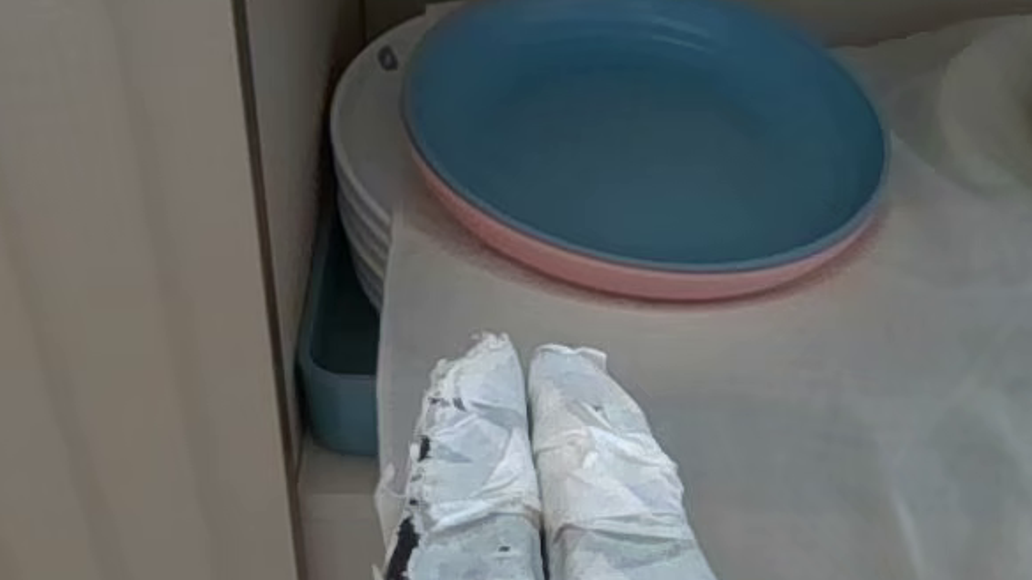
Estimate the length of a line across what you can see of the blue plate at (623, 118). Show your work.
Physical size ≈ 18.8 cm
Opposite edges: (412, 66), (880, 183)
Size in the image = sqrt((880 - 412)^2 + (183 - 66)^2) = 482 px
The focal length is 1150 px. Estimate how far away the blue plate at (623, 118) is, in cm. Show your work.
Depth = focal length * physical size / size in the image = 1150 * 18.8 / 482 = 44.9 cm
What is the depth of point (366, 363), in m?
0.408
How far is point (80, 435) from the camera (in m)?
0.372
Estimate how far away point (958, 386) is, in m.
0.398
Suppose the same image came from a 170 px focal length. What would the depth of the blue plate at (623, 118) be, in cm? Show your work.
Depth = focal length * physical size / size in the image = 170 * 18.8 / 482 = 6.6 cm
